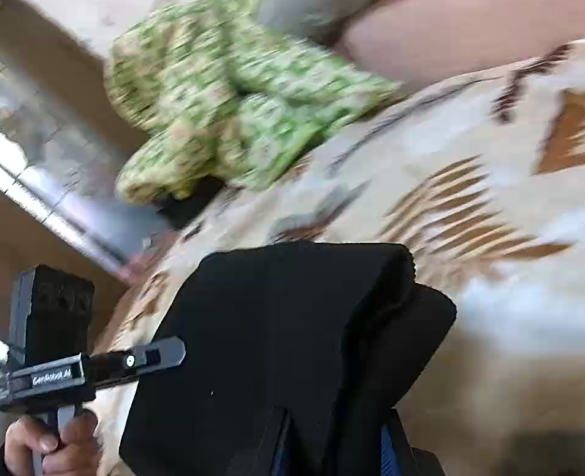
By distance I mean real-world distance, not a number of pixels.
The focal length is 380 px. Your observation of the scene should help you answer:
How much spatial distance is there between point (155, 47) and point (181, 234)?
1.374 feet

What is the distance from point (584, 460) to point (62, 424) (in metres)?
0.32

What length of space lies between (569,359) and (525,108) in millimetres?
249

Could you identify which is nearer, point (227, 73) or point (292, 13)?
point (292, 13)

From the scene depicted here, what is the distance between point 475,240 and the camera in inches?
8.96

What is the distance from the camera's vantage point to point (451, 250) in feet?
0.78

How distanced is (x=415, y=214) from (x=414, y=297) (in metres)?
0.18

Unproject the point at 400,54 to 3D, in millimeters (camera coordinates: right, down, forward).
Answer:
(148, -282, 503)

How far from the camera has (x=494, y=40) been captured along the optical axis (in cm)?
39.4

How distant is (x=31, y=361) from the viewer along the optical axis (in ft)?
0.70

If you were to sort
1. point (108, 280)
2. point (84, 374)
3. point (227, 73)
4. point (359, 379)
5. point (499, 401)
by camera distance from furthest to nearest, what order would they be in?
point (108, 280)
point (227, 73)
point (84, 374)
point (499, 401)
point (359, 379)

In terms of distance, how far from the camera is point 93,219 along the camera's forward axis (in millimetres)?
1174

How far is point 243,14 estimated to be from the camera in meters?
0.62

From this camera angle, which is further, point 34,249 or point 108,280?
point 108,280

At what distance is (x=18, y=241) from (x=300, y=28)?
1.03m

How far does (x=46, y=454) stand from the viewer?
21.2 cm

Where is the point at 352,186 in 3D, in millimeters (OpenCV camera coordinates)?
(63, -56, 403)

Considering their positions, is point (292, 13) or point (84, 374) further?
point (292, 13)

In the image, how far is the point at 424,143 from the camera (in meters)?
0.36

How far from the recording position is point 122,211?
49.01 inches

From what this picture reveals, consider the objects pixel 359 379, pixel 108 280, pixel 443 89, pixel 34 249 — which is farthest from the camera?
pixel 108 280

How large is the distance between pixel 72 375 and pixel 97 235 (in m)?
1.12

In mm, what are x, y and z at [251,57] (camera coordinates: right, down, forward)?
(-76, -311, 592)
